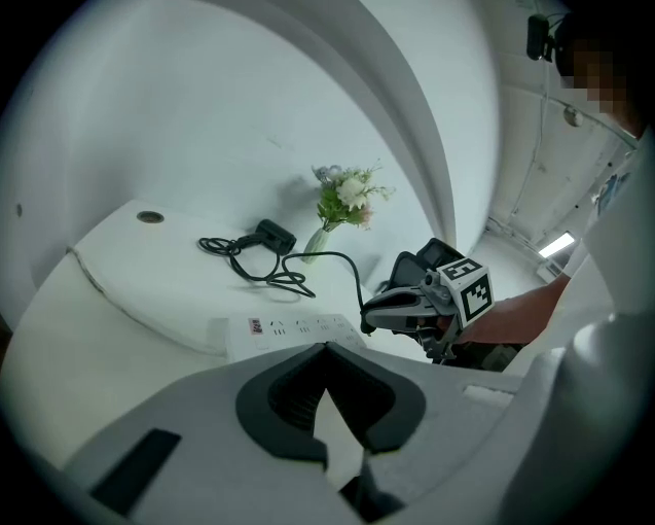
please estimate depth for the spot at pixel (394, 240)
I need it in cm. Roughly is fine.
104 cm

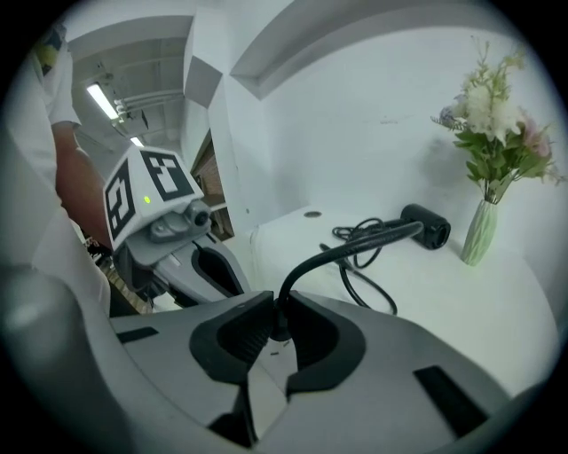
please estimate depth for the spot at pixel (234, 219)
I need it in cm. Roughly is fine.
98 cm

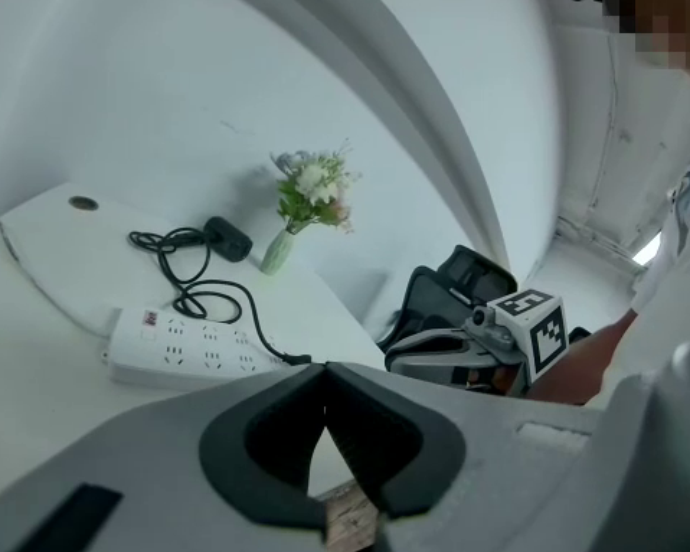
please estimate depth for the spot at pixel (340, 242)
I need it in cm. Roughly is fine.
82 cm

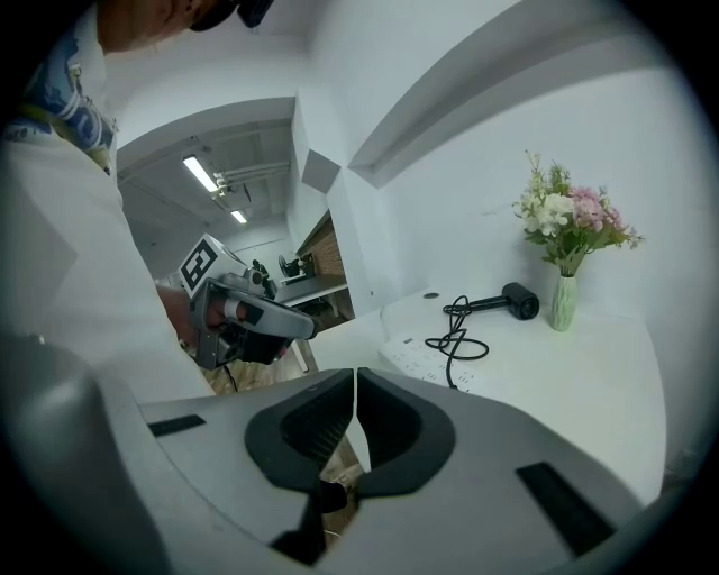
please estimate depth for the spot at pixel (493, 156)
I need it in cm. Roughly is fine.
36 cm

